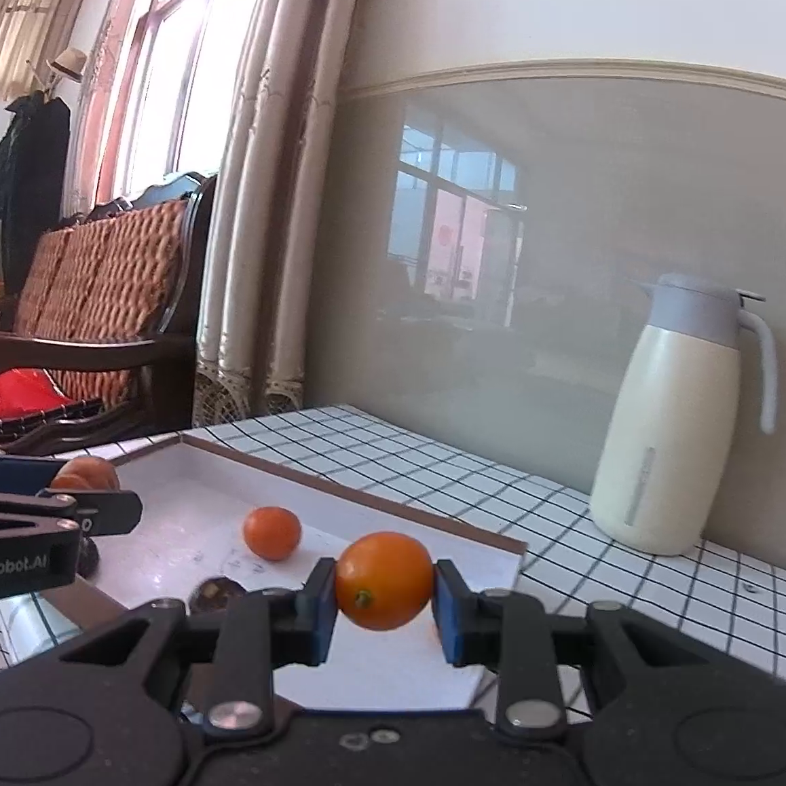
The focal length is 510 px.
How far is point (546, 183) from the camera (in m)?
0.560
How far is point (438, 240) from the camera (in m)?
0.675
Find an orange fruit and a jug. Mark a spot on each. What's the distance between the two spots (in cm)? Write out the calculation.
Orange fruit: pixel (385, 573), depth ≈ 12.9 cm
Jug: pixel (671, 426), depth ≈ 41.3 cm
Difference in the image plane ≈ 26.7 cm
Depth difference = 41.3 - 12.9 = 28.4 cm
Straight-line distance = sqrt(difference in the image plane^2 + depth difference^2) = sqrt(26.7^2 + 28.4^2) = 39.0 cm
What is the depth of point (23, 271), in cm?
171.3
